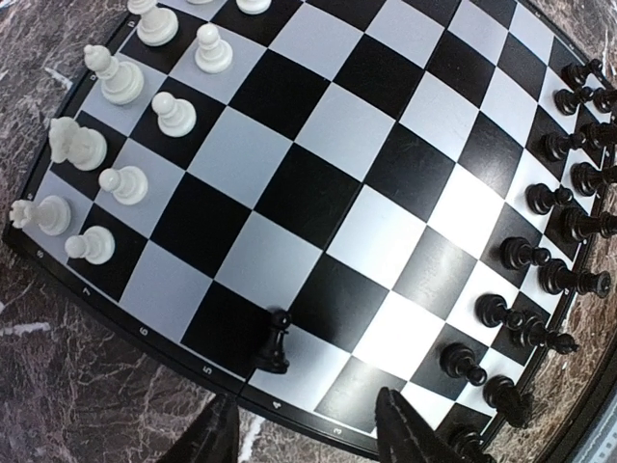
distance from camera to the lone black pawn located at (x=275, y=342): 12.1 cm
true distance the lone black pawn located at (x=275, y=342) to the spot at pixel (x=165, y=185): 7.6 cm
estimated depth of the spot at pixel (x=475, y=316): 13.5 cm
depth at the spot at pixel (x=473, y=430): 13.3 cm
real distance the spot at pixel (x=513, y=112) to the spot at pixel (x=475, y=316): 10.3 cm
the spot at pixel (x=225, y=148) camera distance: 12.7 cm
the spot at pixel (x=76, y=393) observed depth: 13.9 cm
